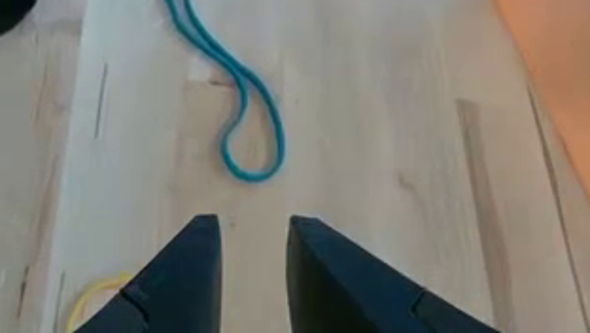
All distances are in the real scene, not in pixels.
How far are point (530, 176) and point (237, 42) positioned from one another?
15.0 cm

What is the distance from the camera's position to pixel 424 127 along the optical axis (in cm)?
29.5

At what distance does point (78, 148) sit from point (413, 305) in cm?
18.2

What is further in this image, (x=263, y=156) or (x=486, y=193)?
(x=486, y=193)

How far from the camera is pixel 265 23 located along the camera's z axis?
0.941ft

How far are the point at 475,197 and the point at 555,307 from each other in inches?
2.16

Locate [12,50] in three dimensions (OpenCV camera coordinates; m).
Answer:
(-0.114, -0.047, 0.234)

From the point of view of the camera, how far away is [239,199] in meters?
0.246

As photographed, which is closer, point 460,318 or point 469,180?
point 460,318

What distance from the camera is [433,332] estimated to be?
71 mm

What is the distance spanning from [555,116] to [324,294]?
10.73 inches

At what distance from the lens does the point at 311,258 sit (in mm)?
93

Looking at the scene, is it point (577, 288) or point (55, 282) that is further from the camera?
point (577, 288)

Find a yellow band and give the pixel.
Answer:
(86, 301)

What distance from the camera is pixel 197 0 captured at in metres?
0.278

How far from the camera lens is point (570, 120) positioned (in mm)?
318

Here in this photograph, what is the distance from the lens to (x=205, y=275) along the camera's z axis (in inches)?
3.14

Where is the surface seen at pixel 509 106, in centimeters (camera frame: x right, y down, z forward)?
(10.4, -3.0, 32.0)

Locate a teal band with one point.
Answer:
(186, 27)
